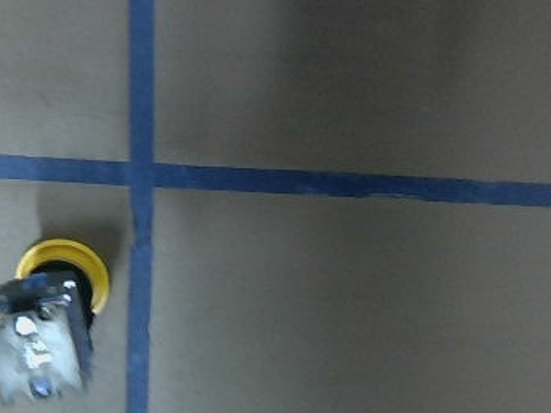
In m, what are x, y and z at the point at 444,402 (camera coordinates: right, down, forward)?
(0.078, 0.092, 0.350)

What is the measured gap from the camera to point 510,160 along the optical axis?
326 millimetres

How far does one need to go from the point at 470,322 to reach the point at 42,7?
0.23m

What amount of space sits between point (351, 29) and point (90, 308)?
0.503ft

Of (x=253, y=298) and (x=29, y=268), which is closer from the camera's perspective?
(x=29, y=268)

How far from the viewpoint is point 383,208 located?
0.32 meters

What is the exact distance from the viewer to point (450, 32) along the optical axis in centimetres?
31.0

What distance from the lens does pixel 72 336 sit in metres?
0.24

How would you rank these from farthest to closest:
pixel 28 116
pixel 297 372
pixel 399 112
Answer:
pixel 297 372 > pixel 399 112 > pixel 28 116

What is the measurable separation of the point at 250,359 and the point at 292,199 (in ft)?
0.25

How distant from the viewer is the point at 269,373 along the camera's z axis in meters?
0.34

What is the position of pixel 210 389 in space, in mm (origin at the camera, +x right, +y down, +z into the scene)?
(-29, 84, 333)

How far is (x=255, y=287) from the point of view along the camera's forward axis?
324 mm

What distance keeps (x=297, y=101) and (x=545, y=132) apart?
10.6 centimetres

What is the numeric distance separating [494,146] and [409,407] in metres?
0.12

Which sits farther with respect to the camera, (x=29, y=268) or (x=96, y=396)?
(x=96, y=396)

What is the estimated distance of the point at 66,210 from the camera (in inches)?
12.01

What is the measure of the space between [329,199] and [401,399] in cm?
10.3

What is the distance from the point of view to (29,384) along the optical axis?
241mm

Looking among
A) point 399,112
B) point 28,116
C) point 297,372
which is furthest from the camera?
point 297,372

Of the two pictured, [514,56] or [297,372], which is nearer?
[514,56]

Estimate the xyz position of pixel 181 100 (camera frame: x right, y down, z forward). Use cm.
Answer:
(-3.8, -4.3, 30.1)

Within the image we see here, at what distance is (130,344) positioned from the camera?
1.059ft
